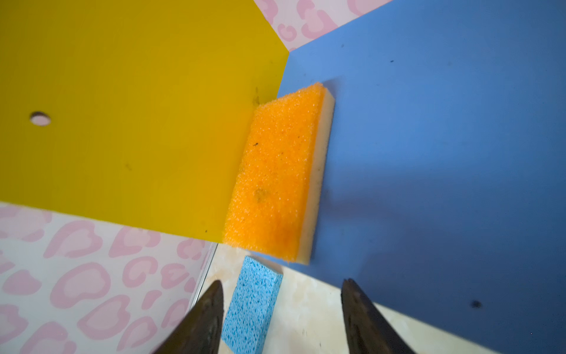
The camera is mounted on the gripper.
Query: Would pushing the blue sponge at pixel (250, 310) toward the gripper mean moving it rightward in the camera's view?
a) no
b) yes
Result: b
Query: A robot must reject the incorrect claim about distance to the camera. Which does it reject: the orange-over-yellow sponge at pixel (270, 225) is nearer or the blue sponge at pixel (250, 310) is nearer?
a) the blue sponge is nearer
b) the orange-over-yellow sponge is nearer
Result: a
